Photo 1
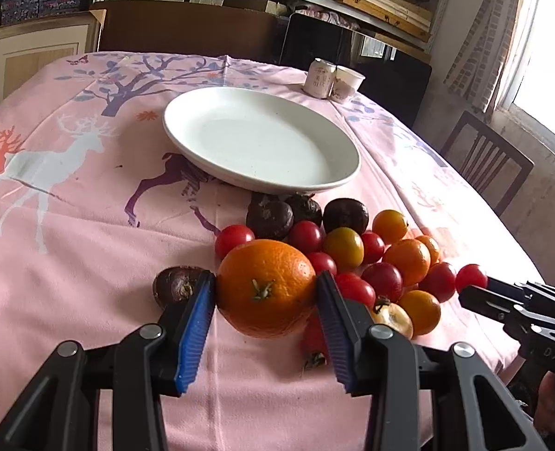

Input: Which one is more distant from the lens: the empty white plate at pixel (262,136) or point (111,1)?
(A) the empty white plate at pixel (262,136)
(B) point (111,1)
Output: B
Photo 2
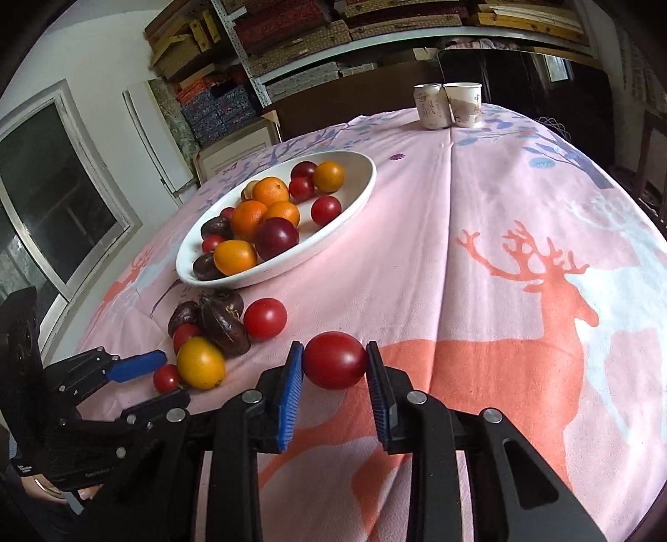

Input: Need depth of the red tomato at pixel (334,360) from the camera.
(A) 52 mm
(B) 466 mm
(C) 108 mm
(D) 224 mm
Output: C
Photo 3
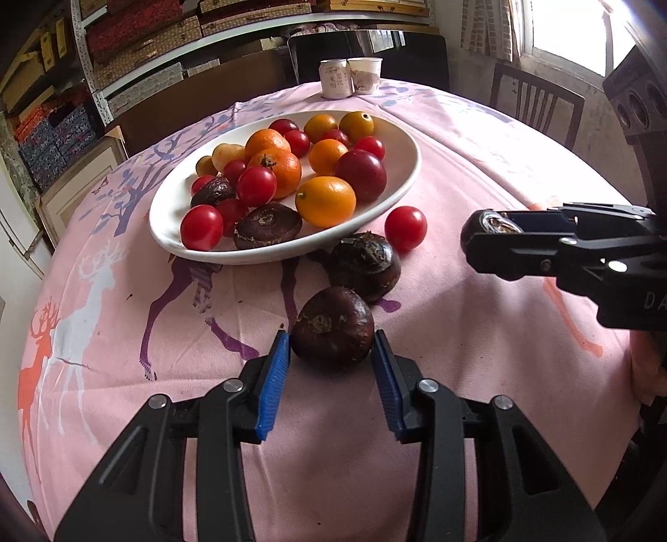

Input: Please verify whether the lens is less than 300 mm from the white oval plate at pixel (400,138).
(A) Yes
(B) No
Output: A
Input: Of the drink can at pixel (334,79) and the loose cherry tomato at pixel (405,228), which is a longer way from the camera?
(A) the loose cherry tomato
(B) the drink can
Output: B
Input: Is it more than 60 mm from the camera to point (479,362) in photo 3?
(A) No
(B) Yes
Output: B
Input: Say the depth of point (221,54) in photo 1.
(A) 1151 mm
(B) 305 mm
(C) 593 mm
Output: A
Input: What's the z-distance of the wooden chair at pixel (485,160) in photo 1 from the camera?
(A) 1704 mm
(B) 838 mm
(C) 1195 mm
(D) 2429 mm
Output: B
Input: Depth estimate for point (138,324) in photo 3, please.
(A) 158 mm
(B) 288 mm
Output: A
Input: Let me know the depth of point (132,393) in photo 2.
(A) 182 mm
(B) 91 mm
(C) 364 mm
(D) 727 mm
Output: A
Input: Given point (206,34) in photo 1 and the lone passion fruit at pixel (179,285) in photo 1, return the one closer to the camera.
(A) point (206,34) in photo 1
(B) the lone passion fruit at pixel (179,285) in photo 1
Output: B
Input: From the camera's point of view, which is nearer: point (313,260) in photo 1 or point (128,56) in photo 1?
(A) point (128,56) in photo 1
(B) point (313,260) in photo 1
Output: B
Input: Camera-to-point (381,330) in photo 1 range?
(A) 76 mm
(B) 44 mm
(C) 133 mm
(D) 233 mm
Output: A
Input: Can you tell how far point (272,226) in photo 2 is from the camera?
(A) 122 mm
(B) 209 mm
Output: B
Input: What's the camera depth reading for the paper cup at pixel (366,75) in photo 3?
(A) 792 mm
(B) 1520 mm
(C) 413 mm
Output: C
